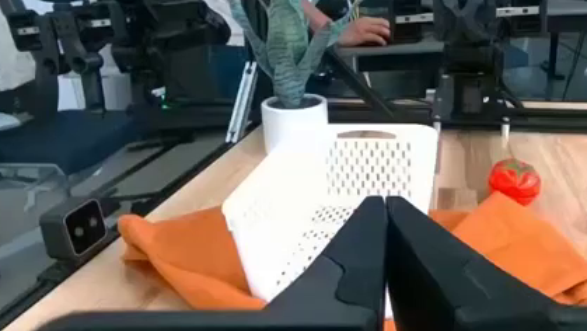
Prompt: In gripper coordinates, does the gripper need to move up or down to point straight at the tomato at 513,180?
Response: Down

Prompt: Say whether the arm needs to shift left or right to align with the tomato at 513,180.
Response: Right

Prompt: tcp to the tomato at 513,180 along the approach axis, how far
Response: 33.3 cm

